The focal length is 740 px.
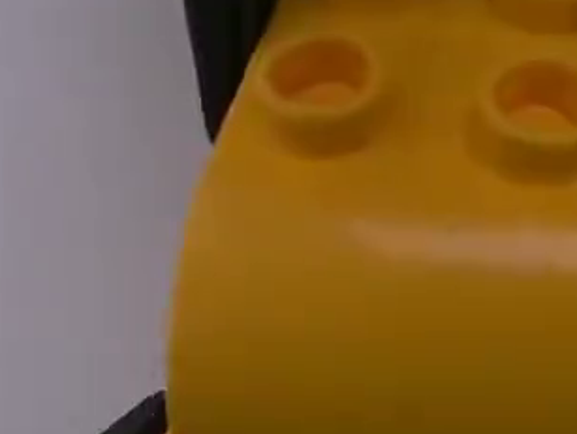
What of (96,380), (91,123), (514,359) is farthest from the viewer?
(91,123)

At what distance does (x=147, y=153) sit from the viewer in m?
0.136

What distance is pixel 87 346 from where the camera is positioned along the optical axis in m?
0.118

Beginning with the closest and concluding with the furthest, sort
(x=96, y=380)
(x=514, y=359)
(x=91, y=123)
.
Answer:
(x=514, y=359)
(x=96, y=380)
(x=91, y=123)

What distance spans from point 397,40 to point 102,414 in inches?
2.96

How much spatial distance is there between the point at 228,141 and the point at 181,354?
0.016 m

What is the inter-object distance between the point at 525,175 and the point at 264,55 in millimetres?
24

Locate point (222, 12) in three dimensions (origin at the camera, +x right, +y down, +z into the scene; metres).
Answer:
(-0.006, -0.018, 0.065)

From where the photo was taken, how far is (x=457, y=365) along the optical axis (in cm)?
5.0

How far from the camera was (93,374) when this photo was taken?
115 millimetres

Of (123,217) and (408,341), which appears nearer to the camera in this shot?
(408,341)

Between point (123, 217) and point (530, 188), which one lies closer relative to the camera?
point (530, 188)

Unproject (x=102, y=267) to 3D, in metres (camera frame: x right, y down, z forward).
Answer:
(-0.029, 0.008, 0.125)

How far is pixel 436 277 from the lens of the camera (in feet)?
0.166

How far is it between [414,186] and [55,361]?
81 mm

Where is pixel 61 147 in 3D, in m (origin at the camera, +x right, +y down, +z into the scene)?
(-0.040, -0.013, 0.139)

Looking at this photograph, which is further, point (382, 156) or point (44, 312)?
point (44, 312)

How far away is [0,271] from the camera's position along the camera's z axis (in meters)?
0.127

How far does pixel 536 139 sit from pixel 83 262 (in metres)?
0.092

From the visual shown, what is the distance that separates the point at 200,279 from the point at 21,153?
0.314ft

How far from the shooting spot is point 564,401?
1.91 inches

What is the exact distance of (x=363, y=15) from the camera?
0.063 m

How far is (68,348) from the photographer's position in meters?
0.118
